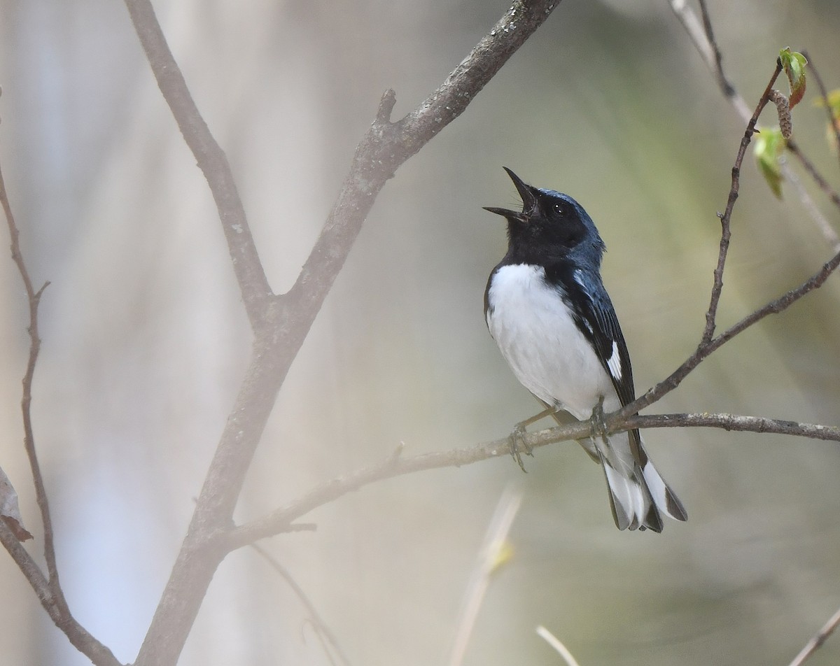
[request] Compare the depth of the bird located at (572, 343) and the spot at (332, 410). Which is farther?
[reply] The spot at (332, 410)
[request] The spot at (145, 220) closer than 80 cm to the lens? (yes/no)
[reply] Yes
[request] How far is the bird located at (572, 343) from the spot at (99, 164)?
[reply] Around 16.0 cm
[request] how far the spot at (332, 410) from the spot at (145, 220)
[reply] Around 10.0 cm
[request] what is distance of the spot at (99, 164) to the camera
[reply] Around 33.7 cm
